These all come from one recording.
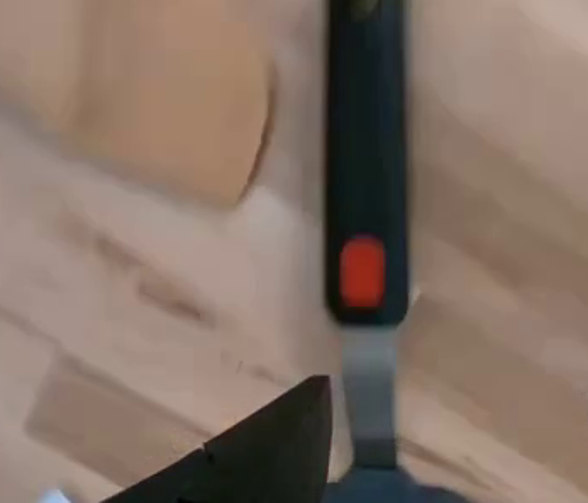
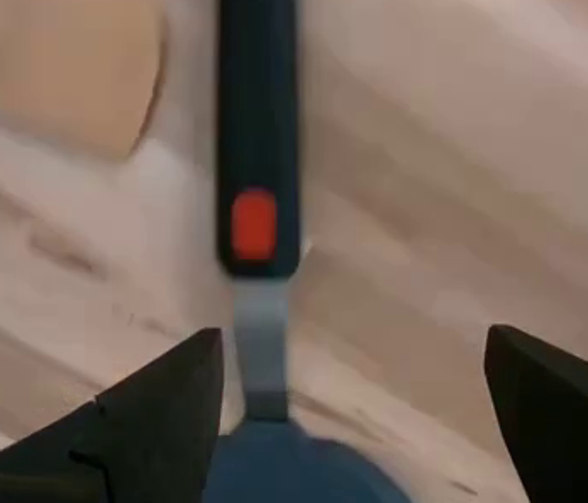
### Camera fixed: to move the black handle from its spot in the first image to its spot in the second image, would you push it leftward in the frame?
yes

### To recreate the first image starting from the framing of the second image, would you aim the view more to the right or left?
left

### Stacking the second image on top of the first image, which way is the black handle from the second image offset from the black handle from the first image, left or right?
left

